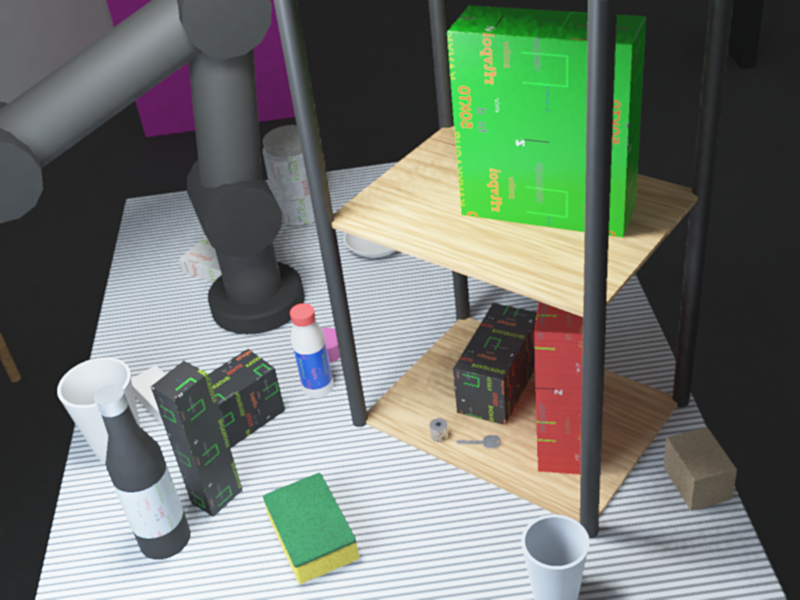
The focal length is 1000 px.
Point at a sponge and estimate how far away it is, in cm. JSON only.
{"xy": [310, 527], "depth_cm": 110.1}
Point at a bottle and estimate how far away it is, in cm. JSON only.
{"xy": [141, 479], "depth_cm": 105.1}
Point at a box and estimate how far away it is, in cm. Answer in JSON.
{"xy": [538, 115], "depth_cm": 95.0}
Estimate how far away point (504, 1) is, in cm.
442.5
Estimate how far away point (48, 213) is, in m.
3.411
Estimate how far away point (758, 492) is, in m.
2.195
